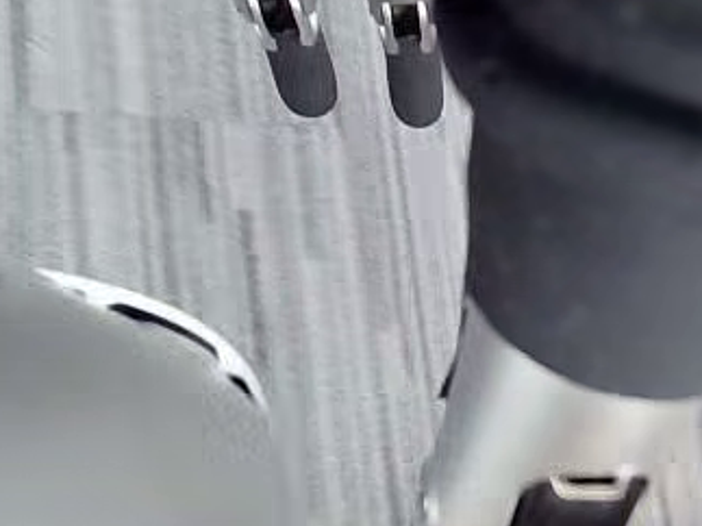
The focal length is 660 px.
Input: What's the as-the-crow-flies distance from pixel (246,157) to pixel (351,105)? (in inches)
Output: Close to 5.2 inches.
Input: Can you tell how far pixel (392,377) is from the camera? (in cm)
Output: Its depth is about 70.9 centimetres.
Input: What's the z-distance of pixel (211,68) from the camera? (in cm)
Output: Depth: 66.8 centimetres.
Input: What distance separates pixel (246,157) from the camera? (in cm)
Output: Estimated at 67.1 centimetres.
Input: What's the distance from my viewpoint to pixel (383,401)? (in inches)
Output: Maybe 27.6 inches.
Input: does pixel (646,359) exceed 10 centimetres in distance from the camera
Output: nope
